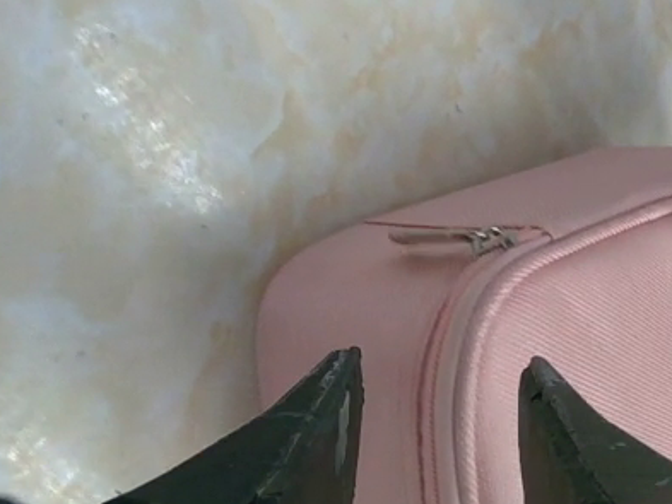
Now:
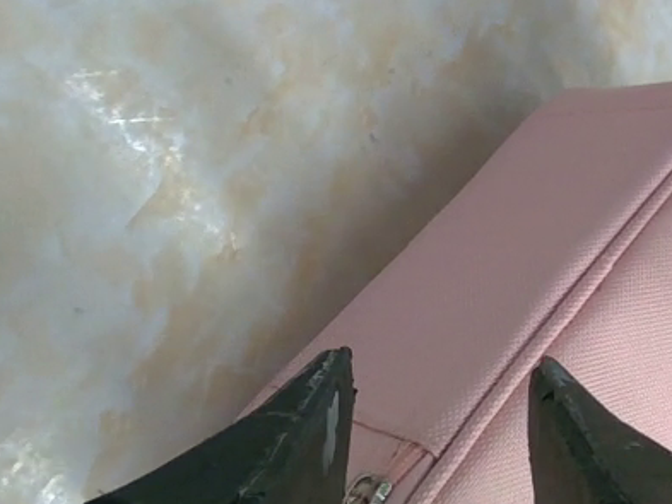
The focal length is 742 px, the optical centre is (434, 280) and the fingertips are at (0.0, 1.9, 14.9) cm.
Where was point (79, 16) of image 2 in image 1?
out of view
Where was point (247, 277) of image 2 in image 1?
[342, 222]
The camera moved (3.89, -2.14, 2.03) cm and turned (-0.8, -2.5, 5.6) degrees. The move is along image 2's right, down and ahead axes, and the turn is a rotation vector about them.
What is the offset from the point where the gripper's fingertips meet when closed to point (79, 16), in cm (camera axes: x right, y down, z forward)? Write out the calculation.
Same point in image 1: out of view, so can't triangulate
Depth by eye ≈ 20.6 cm
Right of the camera ≈ -10.0 cm
Down from the camera ≈ -7.4 cm
Offset = (right, down, depth) − fingertips = (-10.0, -7.4, 20.6) − (0.0, 1.9, 14.9) = (-10.0, -9.3, 5.7) cm
Between the fingers? no
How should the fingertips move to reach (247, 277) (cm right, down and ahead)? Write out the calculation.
Same point in image 1: (342, 222)
Lens distortion: small
With the camera's turn undone = (342, 222) rotated by (0.8, 2.5, -5.6) degrees = (369, 220)
Parallax in x = 369 − 247 = 122 px
Pixels from centre = 369 − 434 = -65 px
Depth = (focal length × move right − pixels from centre × move ahead) ÷ parallax = (742 × 3.89 − (-65) × 2.03) ÷ 122 = (2886.38 − (-131.95)) ÷ 122 = 3018.33 ÷ 122 = 24.7 cm
Right of the camera = (x − centre x) × depth ÷ focal length = (247 − 434) × 24.7 ÷ 742 = -6.2 cm
Down from the camera = (y − centre y) × depth ÷ focal length = (277 − 280) × 24.7 ÷ 742 = -0.1 cm
Offset = (right, down, depth) − fingertips = (-6.2, -0.1, 24.7) − (0.0, 1.9, 14.9) = (-6.2, -2.0, 9.8) cm
Between the fingers? no
